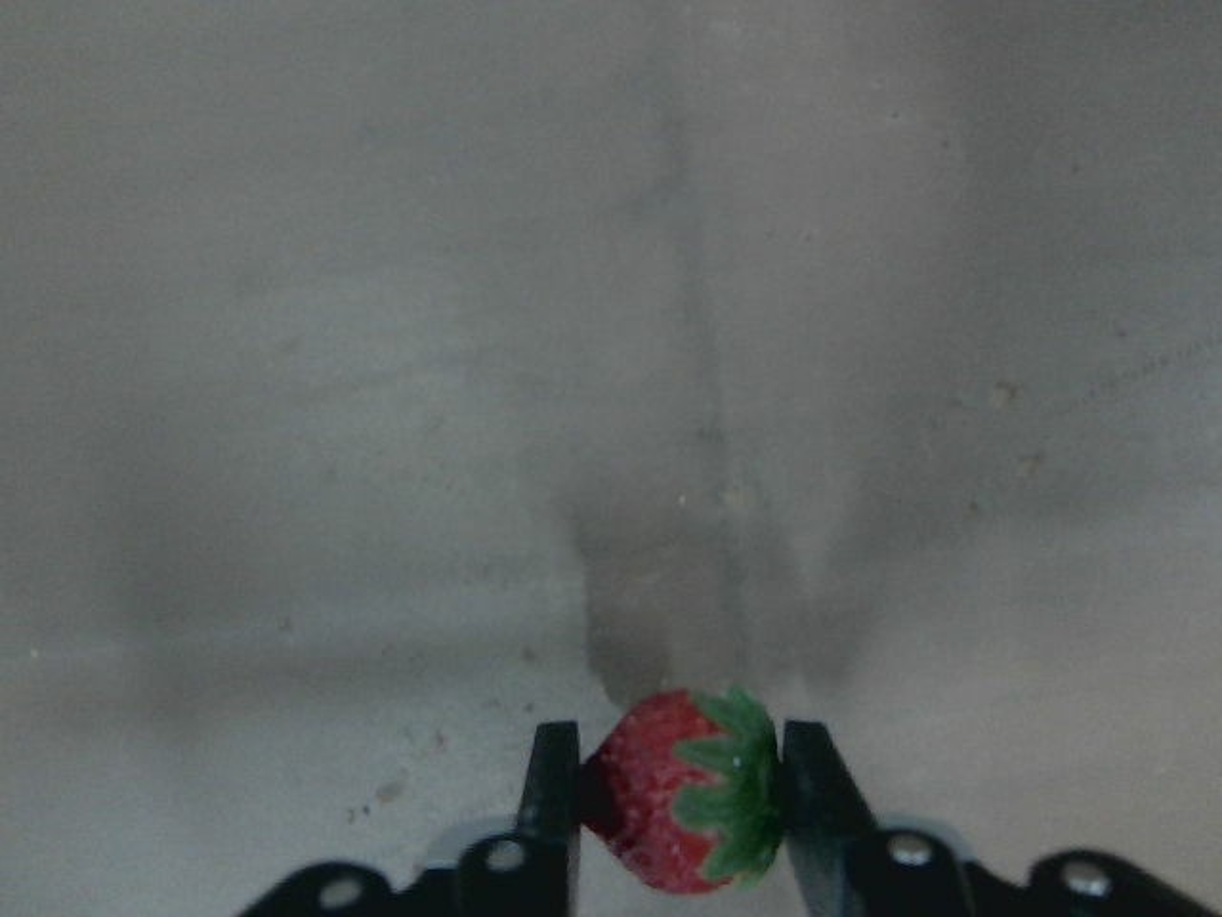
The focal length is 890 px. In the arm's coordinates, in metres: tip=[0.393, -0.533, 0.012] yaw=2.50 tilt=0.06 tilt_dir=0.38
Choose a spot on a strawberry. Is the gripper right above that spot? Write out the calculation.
Strawberry: pixel (659, 818)
Where the gripper would land: (681, 780)
Offset right in the picture ~ -0.003 m
Offset up in the picture ~ 0.006 m (measured in the arm's xy plane; from this camera angle, the point appears below the landing spot)
Picture right, in the arm's axes = (cos(yaw), sin(yaw)) = (cos(2.50), sin(2.50)) = (-0.801, 0.598)
Picture up, in the arm's axes = (-sin(yaw), cos(yaw)) = (-0.598, -0.801)
Move = offset right * picture right + offset up * picture up = -0.003 * (-0.801, 0.598) + 0.006 * (-0.598, -0.801) = (-0.001, -0.007) m
Goal = tip + move = (0.393, -0.533) + (-0.001, -0.007) = (0.392, -0.540) m
Distance to move = sqrt((-0.001)**2 + (-0.007)**2) = 0.007 m
Lined up (within 0.02 m)? 0.007 < 0.02, so yes
